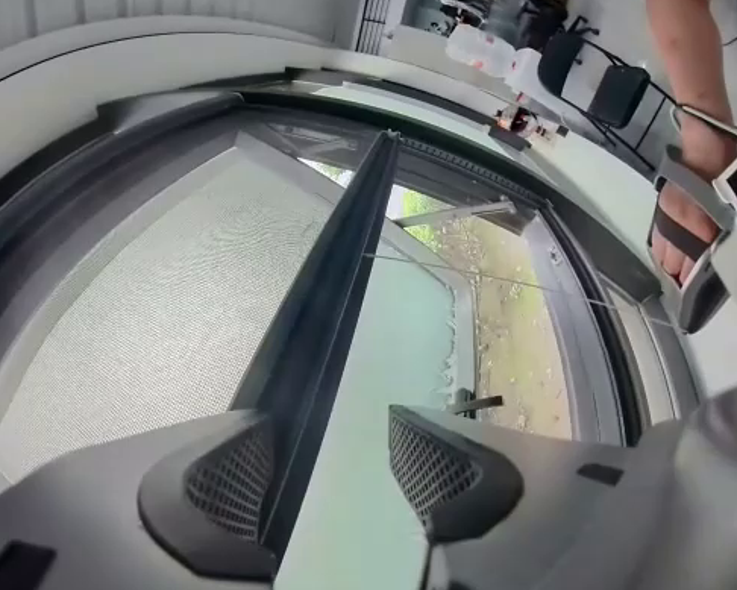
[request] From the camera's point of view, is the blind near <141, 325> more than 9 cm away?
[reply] yep
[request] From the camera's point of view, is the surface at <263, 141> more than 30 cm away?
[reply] yep
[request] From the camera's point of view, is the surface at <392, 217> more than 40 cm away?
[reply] yep
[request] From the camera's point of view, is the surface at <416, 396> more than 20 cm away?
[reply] yep
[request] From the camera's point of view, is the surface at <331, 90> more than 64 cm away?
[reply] yep
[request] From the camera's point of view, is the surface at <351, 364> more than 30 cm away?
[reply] yep
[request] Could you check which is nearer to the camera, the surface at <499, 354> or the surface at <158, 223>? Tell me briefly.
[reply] The surface at <158, 223> is closer to the camera.
